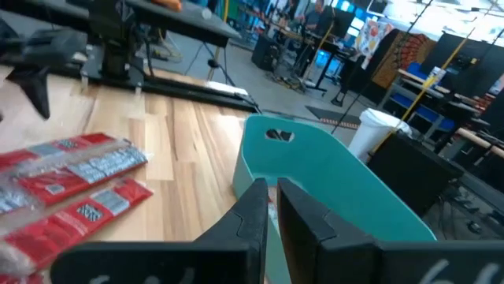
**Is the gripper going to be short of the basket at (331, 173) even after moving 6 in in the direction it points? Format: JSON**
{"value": true}

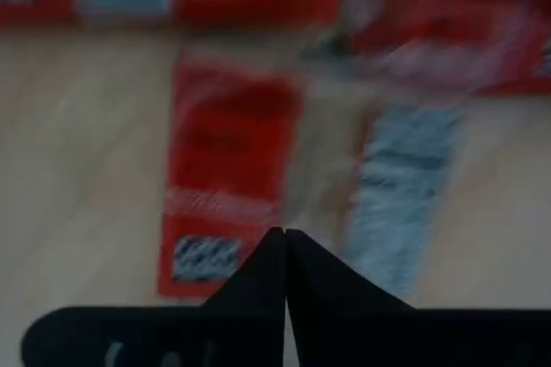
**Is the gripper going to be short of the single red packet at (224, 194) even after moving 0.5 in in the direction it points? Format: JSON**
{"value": true}

